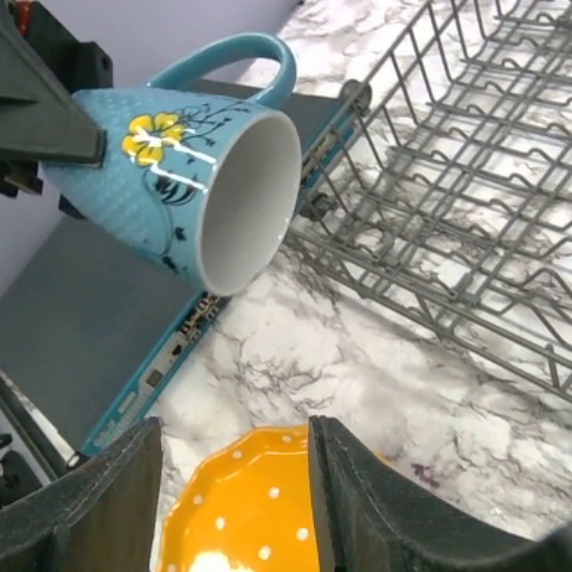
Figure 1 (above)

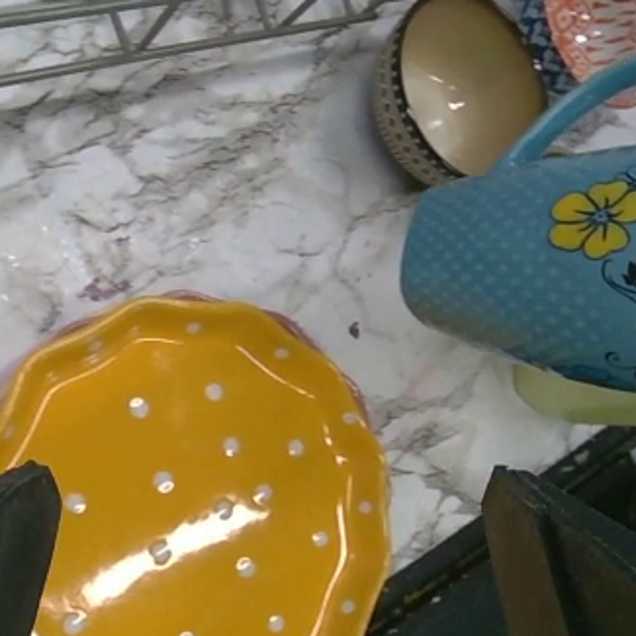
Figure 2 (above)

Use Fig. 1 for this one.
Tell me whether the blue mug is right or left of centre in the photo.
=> left
